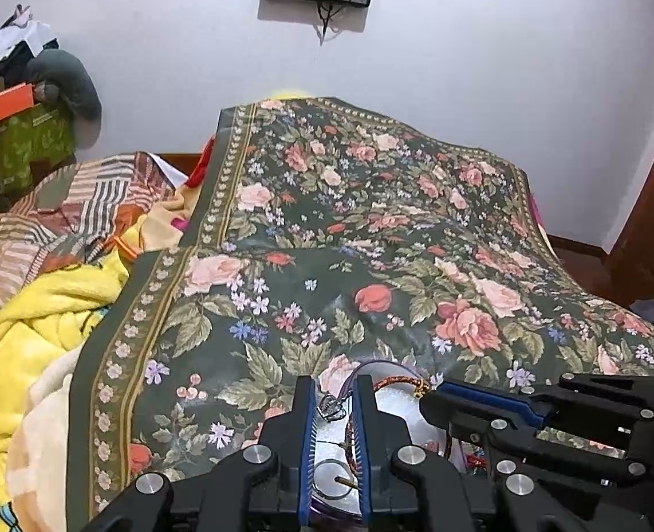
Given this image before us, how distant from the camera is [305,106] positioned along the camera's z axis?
66.7 cm

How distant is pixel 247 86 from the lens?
1259mm

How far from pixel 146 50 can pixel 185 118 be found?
1.202ft

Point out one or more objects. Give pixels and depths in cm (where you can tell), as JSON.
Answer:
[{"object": "box", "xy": [398, 417]}, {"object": "wall", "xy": [488, 53], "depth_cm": 119.1}, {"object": "small silver crown ring", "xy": [329, 407]}, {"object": "yellow blanket", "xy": [31, 342]}]

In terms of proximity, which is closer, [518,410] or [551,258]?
[518,410]

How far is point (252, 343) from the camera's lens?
0.225 metres

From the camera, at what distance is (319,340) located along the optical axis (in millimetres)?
238

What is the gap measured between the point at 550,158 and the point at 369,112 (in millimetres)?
1283

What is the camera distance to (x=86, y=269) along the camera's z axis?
1.088 feet

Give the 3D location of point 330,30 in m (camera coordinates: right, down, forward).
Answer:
(0.005, -0.917, 1.143)

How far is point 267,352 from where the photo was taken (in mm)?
224

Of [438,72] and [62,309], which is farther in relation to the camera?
[438,72]

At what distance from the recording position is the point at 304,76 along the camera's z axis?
4.124 ft

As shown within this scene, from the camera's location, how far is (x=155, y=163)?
2.650 feet

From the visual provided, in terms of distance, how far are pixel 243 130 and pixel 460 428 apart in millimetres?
572

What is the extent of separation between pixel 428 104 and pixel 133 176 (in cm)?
116.5

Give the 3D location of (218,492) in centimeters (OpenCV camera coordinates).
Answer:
(-2.4, 4.7, 6.1)

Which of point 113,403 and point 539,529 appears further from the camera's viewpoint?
point 113,403
